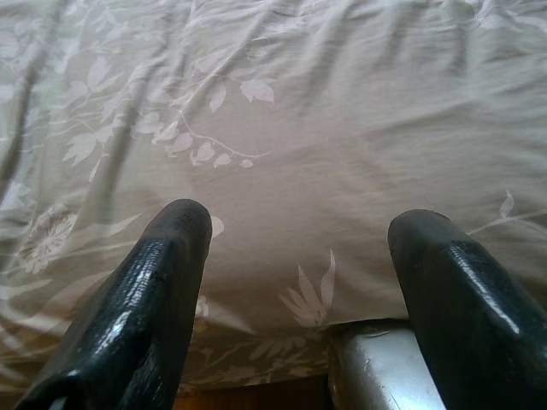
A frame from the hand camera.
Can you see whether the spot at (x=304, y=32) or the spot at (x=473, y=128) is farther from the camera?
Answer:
the spot at (x=304, y=32)
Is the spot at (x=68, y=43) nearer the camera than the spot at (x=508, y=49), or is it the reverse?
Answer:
the spot at (x=508, y=49)
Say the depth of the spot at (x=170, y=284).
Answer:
6.6 cm
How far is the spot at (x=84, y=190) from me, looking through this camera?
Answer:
30.0 cm
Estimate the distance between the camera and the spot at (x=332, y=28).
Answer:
35.7 cm
